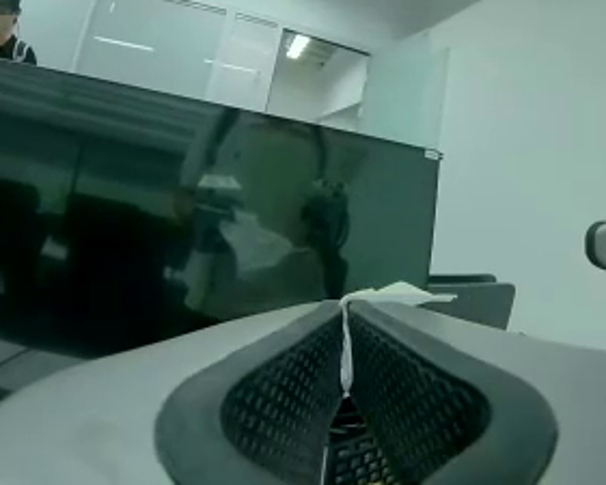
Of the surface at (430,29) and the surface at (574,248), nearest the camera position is the surface at (574,248).
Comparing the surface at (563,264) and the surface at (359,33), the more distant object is the surface at (359,33).
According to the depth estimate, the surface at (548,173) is 125 centimetres from the camera.
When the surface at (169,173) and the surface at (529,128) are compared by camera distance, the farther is the surface at (529,128).
